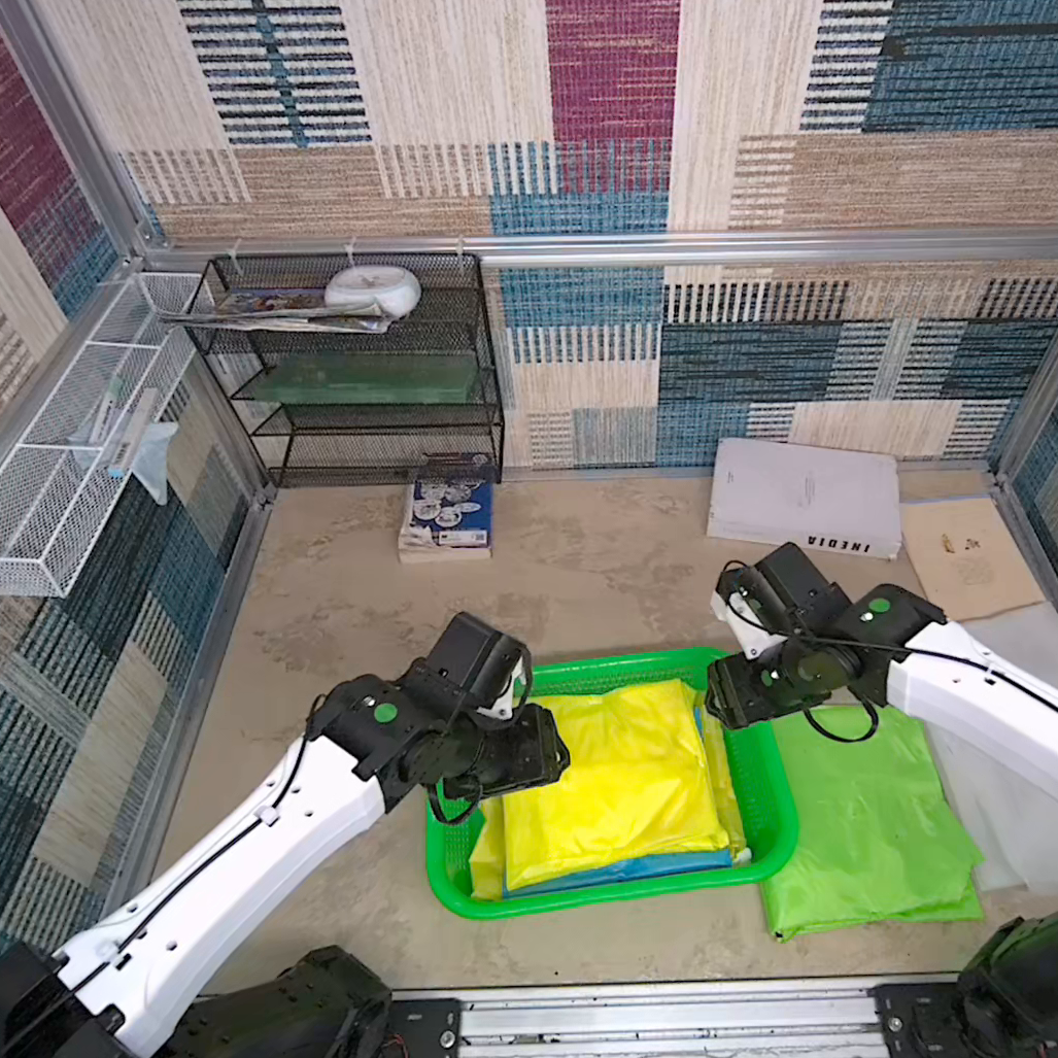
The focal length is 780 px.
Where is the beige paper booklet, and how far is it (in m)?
(963, 555), 1.113 m
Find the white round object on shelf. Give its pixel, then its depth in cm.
(397, 291), 90.2 cm
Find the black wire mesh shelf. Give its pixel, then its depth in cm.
(373, 363), 108.5 cm
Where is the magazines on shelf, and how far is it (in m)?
(296, 308), 0.945 m
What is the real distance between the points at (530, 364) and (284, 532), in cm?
44.7
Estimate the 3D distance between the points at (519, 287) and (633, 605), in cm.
44.7
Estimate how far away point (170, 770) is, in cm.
98.8
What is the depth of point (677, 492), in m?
1.20
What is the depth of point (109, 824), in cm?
88.4
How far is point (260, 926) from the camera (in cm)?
46.7
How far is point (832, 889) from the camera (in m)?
0.81
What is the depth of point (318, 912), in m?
0.82
